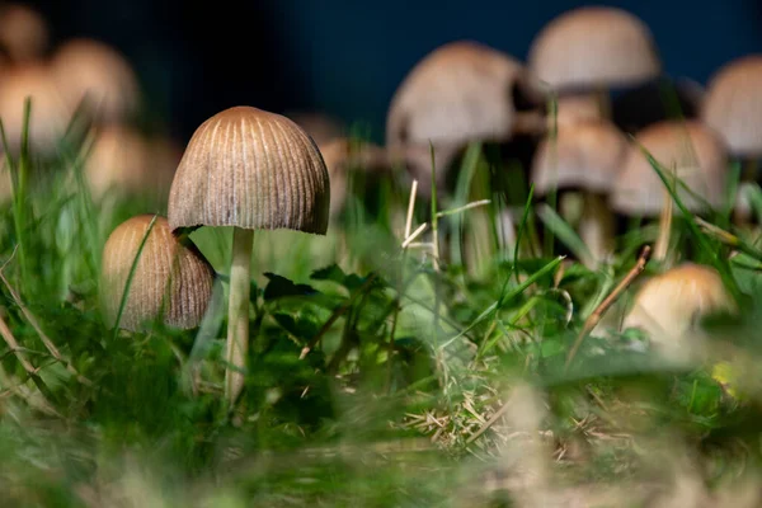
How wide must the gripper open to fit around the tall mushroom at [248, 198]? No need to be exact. 1 inch
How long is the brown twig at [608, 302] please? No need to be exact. 1 inch
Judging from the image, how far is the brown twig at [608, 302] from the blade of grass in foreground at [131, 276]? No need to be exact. 3 inches
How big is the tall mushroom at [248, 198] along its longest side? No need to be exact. 2 inches
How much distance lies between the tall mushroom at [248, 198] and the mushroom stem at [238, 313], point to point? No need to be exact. 1 inch
